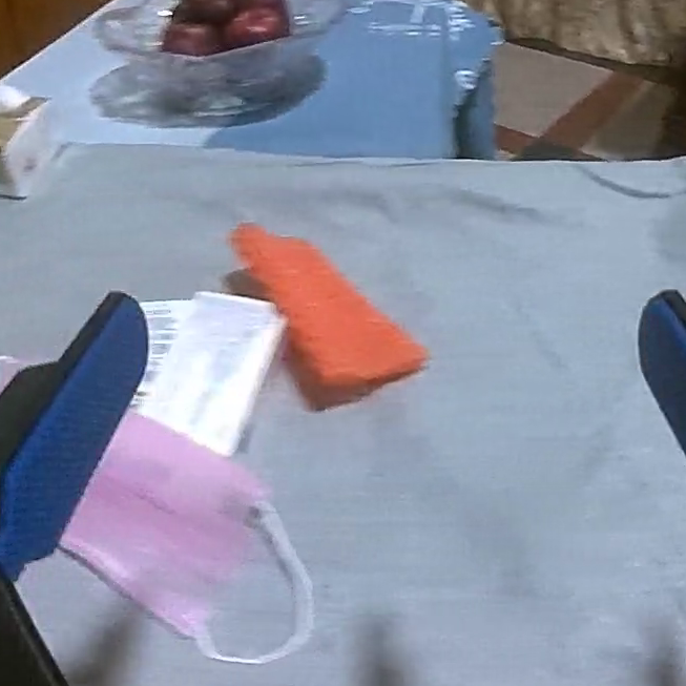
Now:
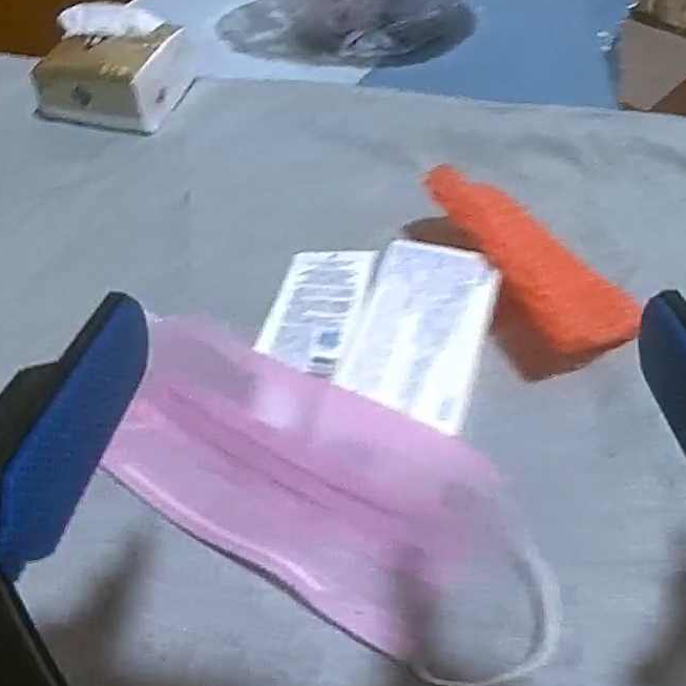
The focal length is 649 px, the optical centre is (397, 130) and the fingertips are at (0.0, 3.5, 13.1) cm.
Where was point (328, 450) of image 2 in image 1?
[133, 465]
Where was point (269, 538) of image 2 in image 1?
[93, 537]
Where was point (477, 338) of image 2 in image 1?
[256, 375]
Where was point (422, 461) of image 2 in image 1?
[201, 476]
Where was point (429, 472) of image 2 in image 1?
[207, 485]
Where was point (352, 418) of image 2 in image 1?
[150, 440]
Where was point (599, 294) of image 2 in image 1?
[379, 334]
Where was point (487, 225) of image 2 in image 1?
[277, 276]
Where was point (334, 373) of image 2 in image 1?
[143, 404]
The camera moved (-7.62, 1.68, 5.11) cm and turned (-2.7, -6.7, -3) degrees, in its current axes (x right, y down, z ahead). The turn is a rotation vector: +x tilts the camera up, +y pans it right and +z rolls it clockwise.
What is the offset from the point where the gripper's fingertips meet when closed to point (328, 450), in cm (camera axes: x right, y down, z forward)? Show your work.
Match in image 1: (133, 465)
Lens distortion: too large to triangulate
Estimated depth ≈ 22.8 cm
Right of the camera ≈ -2.7 cm
Down from the camera ≈ 12.4 cm
Offset = (right, down, depth) − fingertips = (-2.7, 12.4, 22.8) − (0.0, 3.5, 13.1) = (-2.7, 8.9, 9.7) cm
Between the fingers? no
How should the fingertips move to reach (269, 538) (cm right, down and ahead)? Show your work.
Match in image 1: (93, 537)
Lens distortion: too large to triangulate
Estimated depth ≈ 21.2 cm
Right of the camera ≈ -5.0 cm
Down from the camera ≈ 15.9 cm
Offset = (right, down, depth) − fingertips = (-5.0, 15.9, 21.2) − (0.0, 3.5, 13.1) = (-5.0, 12.4, 8.1) cm
Between the fingers? no
